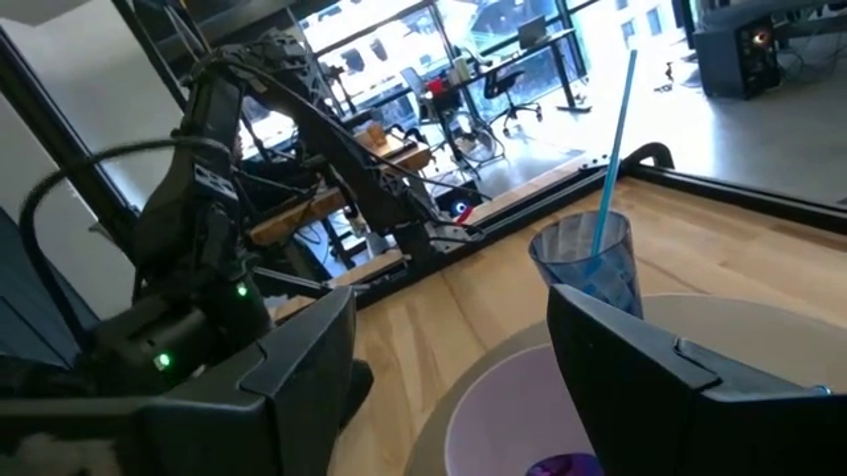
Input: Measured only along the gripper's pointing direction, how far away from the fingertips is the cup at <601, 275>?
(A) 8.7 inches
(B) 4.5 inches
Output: A
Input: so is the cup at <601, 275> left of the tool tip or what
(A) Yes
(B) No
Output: B
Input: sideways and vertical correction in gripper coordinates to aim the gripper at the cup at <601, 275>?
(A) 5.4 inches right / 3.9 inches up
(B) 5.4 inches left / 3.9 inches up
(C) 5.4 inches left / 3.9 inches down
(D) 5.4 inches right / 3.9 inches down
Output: D
